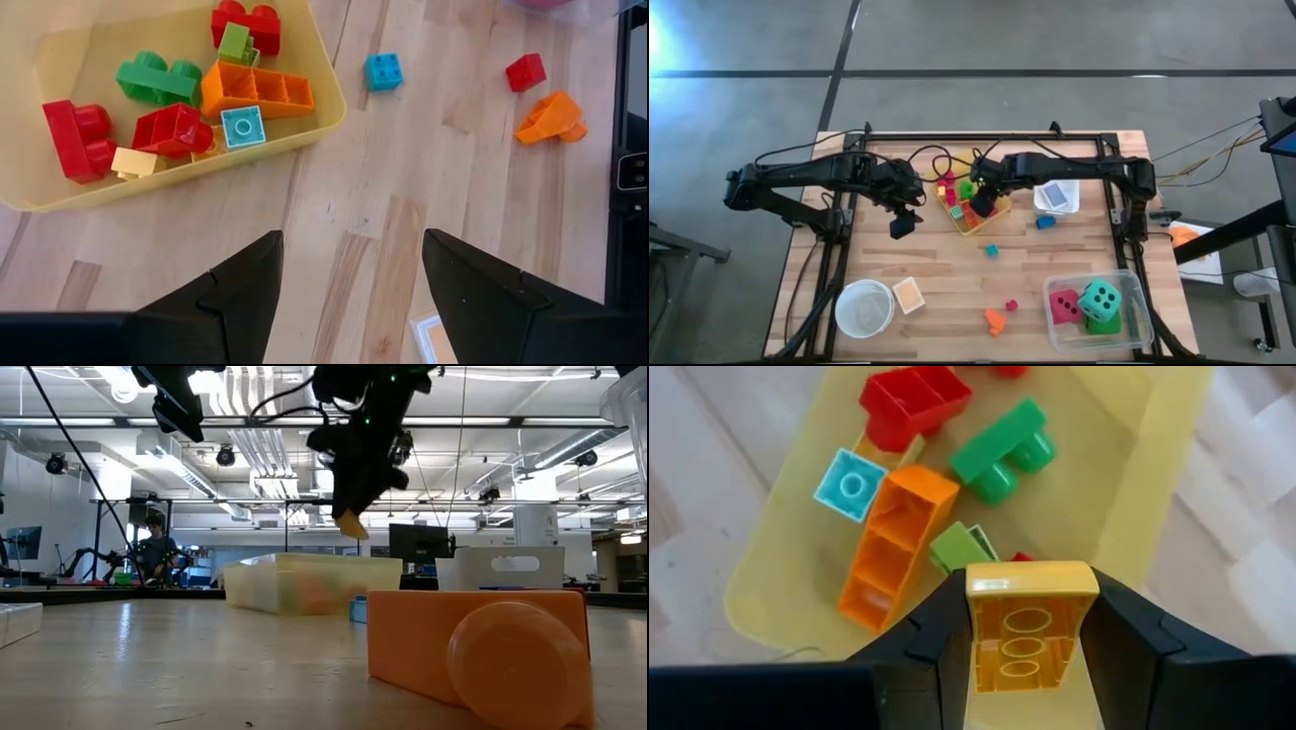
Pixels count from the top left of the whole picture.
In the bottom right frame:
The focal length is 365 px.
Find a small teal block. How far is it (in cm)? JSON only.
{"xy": [850, 484], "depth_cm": 20.3}
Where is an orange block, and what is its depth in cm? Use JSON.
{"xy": [892, 546], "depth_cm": 20.5}
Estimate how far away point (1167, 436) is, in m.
0.252
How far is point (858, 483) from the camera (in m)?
0.202
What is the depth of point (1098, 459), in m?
0.250
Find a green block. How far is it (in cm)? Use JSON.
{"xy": [1000, 452], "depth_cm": 21.6}
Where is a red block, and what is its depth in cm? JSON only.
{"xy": [915, 396], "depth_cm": 20.5}
